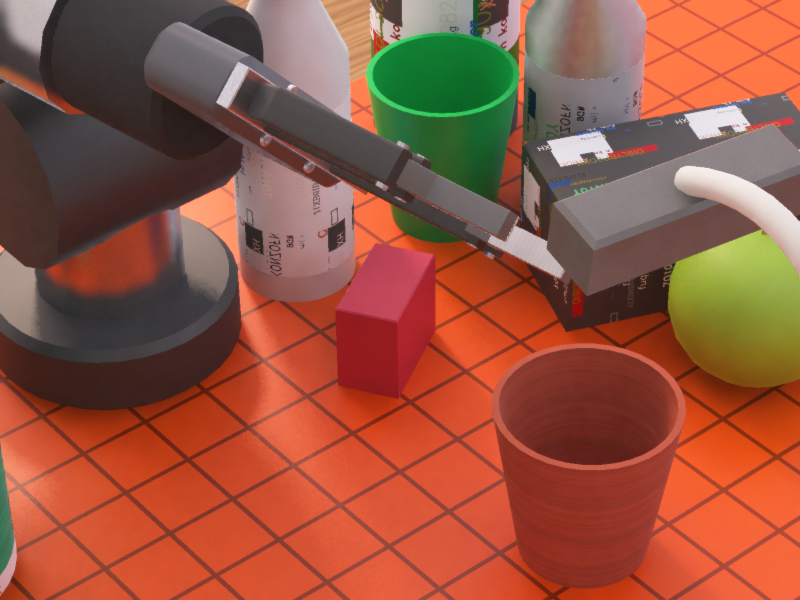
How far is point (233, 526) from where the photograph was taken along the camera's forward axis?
3.431ft

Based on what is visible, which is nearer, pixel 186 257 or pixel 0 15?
pixel 0 15

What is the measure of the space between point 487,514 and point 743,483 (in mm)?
113

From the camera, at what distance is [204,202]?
1230mm

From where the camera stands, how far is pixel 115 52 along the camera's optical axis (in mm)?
899

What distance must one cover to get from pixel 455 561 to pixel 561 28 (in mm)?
271

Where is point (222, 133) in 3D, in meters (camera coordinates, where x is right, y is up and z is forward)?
(-0.067, 0.063, 0.930)

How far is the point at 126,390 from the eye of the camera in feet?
3.593

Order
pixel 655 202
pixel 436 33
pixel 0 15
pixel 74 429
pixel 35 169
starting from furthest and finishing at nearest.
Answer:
pixel 436 33 > pixel 74 429 > pixel 35 169 > pixel 0 15 > pixel 655 202

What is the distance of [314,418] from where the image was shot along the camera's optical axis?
1.100 m

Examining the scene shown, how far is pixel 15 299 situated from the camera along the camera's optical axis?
1.114 metres

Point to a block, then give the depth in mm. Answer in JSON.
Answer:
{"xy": [386, 320], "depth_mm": 1083}

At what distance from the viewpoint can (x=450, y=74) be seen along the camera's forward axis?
3.959 ft

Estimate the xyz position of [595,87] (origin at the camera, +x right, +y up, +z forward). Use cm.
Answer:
(9.2, 10.0, 115.9)

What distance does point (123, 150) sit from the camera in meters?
1.038

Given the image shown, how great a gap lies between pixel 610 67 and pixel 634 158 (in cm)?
4.7

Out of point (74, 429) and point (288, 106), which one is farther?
point (74, 429)

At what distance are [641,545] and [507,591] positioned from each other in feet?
0.191
